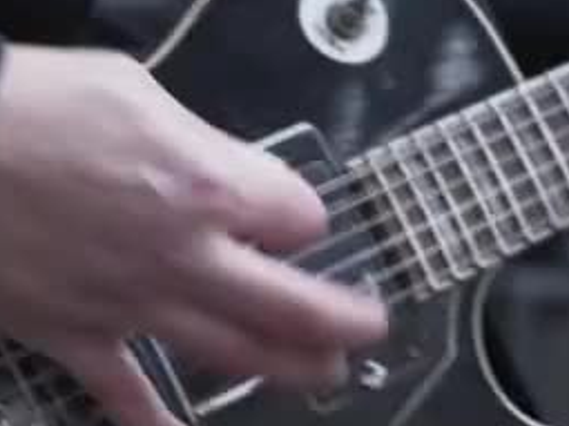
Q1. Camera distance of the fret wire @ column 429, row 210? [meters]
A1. 1.022

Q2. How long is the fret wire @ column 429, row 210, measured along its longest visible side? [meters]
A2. 0.053

